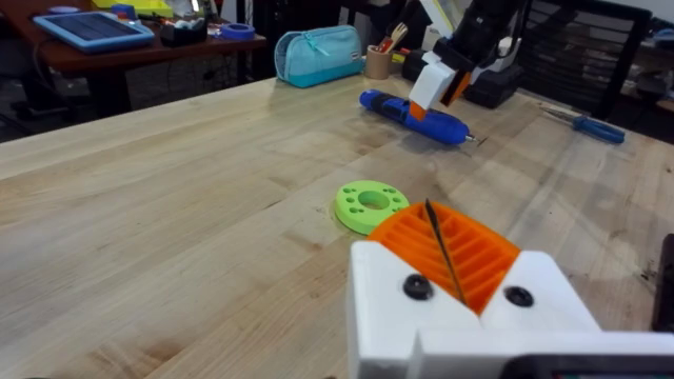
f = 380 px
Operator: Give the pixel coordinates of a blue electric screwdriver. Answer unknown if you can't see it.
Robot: (440, 127)
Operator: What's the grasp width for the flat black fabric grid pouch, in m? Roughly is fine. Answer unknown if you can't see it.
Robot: unknown
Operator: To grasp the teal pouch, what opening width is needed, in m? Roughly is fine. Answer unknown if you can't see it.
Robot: 0.10
